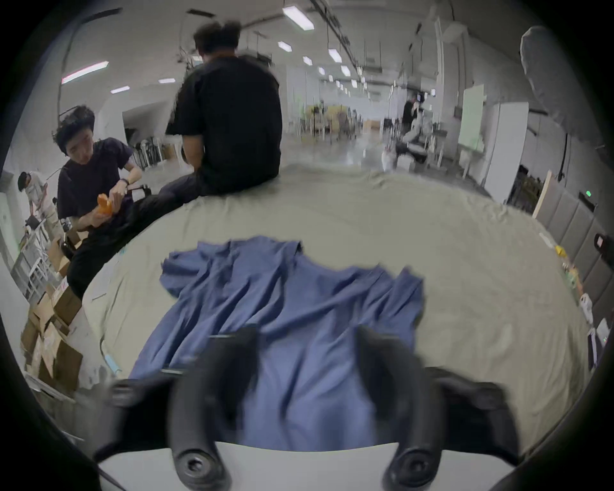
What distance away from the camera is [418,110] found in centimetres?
247.3

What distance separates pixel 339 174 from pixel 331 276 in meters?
0.605

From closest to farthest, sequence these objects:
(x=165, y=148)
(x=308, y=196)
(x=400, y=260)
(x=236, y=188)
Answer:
(x=400, y=260), (x=308, y=196), (x=236, y=188), (x=165, y=148)

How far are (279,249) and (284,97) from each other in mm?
7153

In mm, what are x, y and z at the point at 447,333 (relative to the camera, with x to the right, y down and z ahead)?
(219, 137, 209)

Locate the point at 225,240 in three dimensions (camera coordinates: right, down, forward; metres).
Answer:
(-0.194, -0.014, 0.402)

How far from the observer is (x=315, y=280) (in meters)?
0.295

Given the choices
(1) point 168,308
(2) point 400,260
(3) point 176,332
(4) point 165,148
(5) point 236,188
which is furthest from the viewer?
(4) point 165,148

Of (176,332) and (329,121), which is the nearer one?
(176,332)

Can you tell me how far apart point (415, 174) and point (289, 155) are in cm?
248.9

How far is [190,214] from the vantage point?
1.703 ft

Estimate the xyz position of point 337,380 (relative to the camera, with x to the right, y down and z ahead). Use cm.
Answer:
(3.5, 15.8, 17.4)

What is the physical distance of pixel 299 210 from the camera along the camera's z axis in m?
0.503

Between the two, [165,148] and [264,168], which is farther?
[165,148]

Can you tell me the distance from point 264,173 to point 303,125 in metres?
6.486

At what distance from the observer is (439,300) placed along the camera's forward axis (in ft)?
0.849

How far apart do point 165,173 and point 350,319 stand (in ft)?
16.974

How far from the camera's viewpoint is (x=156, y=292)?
274 millimetres

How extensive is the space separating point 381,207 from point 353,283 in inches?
12.78

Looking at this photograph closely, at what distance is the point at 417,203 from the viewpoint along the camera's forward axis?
545 millimetres

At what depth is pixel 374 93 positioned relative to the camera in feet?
15.304

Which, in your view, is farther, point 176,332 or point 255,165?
point 255,165

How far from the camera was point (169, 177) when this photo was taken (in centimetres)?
303.9
